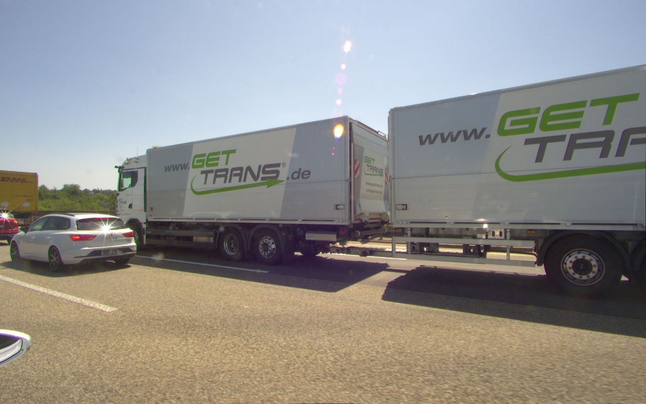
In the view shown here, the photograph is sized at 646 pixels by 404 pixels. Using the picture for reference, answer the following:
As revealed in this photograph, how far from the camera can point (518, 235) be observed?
6501mm

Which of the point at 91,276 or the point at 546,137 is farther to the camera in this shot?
the point at 91,276

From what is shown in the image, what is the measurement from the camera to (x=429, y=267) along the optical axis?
347 inches

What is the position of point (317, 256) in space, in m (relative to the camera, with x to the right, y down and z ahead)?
(-0.19, 1.54, 10.88)

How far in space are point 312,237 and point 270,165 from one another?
223 cm

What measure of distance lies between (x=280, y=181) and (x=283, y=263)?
229 cm

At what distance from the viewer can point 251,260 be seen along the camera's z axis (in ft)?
33.1

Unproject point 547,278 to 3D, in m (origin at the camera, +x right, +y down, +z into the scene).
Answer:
(5.03, 1.51, 7.41)

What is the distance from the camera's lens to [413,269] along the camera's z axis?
8.49 metres

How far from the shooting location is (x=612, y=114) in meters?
5.32

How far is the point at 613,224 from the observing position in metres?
5.30

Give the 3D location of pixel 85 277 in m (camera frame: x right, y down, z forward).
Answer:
(-5.34, 1.49, 7.42)

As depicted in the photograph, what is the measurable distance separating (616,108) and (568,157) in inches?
37.5

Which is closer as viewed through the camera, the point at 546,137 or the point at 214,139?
the point at 546,137

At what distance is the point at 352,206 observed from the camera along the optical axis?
25.5 ft

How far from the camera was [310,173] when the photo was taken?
27.4ft

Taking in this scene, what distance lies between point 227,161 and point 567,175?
326 inches

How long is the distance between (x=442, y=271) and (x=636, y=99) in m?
4.81

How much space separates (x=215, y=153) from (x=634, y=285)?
35.1 feet

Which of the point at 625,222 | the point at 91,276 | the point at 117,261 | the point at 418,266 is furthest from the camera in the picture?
the point at 117,261

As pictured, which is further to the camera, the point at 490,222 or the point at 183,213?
the point at 183,213

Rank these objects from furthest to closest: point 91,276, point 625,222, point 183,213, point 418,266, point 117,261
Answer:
point 183,213
point 117,261
point 418,266
point 91,276
point 625,222

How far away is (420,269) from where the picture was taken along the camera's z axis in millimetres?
8473
